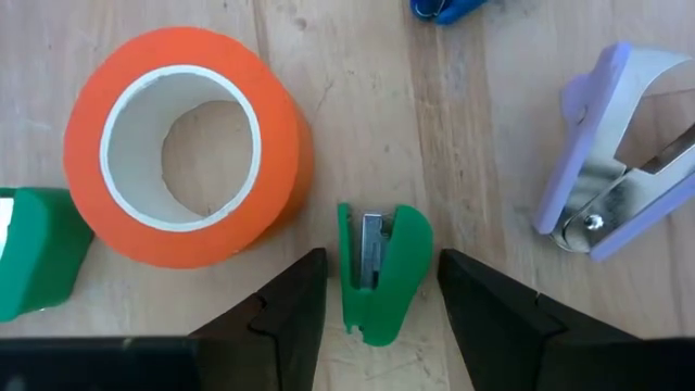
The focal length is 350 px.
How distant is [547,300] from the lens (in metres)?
0.071

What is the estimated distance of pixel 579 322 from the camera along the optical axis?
0.205ft

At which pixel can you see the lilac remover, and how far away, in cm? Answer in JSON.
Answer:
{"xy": [588, 133], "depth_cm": 9.1}

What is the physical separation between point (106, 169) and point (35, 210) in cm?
3.0

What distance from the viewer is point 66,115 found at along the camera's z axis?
109 millimetres

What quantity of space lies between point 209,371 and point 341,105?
0.084 m

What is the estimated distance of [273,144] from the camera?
8.2 centimetres

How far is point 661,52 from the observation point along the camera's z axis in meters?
0.086

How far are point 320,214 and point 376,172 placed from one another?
2.1 centimetres

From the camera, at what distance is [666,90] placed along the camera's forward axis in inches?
3.96

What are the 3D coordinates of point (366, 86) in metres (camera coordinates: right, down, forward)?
(0.005, -0.034, 0.105)

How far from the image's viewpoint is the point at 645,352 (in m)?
0.041

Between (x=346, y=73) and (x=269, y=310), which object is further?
(x=346, y=73)

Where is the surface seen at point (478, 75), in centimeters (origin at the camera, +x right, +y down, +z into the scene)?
(3.8, -3.7, 10.4)

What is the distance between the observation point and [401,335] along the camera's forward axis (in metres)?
0.105

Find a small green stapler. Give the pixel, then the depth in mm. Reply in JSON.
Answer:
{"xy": [378, 269], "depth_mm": 102}

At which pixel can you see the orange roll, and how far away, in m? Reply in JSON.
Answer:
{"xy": [186, 147], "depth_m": 0.107}

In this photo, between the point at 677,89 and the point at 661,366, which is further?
the point at 677,89

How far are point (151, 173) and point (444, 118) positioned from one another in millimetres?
88

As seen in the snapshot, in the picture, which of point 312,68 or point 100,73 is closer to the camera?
point 100,73
